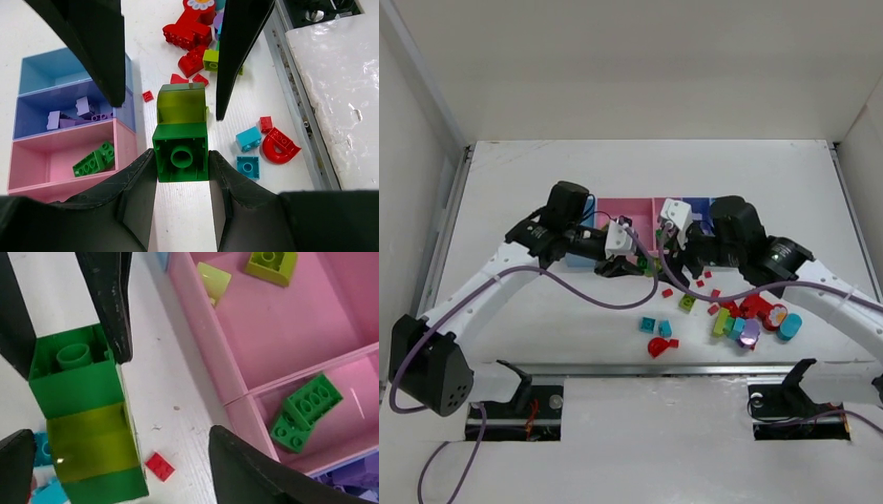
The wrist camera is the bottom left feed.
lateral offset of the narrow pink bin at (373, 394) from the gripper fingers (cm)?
24.0 cm to the right.
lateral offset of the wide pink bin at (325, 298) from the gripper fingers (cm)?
20.1 cm to the right.
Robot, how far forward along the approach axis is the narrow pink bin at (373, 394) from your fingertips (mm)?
Roughly 149 mm.
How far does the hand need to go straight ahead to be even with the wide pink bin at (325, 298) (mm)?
Roughly 235 mm.
